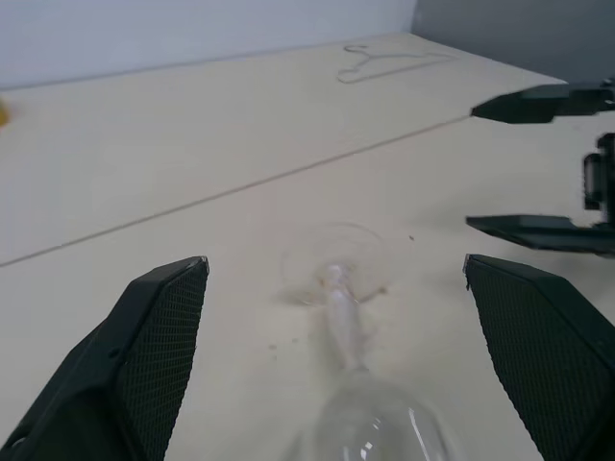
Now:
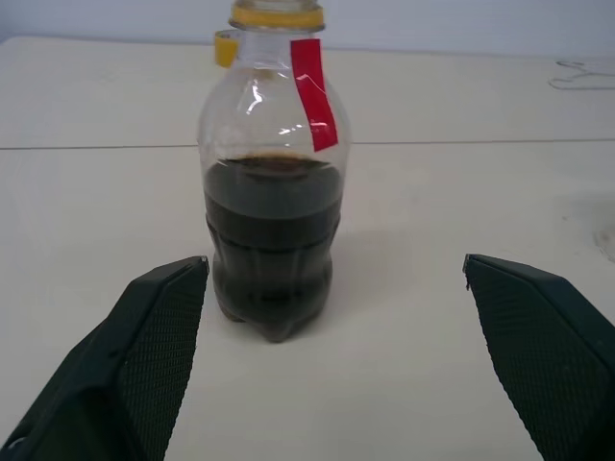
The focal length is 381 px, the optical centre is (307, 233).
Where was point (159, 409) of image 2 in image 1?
on the gripper
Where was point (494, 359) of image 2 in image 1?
on the gripper
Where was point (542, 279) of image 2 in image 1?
on the gripper
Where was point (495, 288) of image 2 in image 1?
on the gripper
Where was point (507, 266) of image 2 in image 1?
on the gripper
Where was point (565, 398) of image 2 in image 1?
on the gripper
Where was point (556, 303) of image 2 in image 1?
on the gripper
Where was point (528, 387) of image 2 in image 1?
on the gripper
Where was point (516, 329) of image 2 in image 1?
on the gripper
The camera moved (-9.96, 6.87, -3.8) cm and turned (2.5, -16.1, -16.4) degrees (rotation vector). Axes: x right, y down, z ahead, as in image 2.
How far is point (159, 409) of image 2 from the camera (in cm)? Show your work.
Match in image 1: it moves with the camera, so can't triangulate
Depth ≈ 7.0 cm
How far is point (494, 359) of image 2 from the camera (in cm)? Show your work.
Match in image 1: it moves with the camera, so can't triangulate
Depth ≈ 8.9 cm
